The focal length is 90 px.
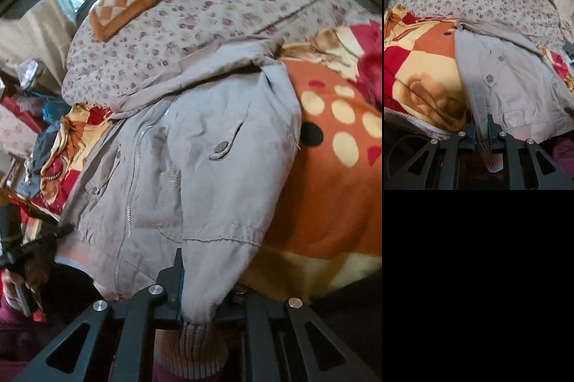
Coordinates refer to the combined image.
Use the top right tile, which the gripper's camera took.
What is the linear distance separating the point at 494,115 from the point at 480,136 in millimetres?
55

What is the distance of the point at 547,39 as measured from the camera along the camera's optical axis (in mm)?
468

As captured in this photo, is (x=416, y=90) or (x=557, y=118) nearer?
(x=416, y=90)

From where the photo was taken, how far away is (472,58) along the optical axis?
17.1cm

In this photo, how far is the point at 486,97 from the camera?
15.3 cm

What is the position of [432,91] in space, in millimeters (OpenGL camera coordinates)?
(-83, 7, -146)

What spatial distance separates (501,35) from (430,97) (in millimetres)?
318

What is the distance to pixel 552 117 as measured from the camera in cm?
18.1

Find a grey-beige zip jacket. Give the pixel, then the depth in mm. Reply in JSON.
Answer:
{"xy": [511, 82], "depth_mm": 190}

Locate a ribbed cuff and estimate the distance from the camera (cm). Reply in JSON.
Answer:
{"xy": [493, 158], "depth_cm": 8.8}

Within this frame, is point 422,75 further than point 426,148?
Yes

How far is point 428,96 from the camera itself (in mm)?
137

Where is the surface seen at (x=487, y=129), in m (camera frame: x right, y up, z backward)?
(0.010, -0.041, -0.100)

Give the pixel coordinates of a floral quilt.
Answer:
(504,14)

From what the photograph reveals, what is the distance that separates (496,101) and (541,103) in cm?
13.1

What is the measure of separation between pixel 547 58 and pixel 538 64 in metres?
0.36

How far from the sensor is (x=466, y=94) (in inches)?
4.98

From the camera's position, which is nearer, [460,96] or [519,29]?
[460,96]

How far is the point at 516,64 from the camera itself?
0.22 m

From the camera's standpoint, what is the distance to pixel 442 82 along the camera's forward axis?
0.16 metres
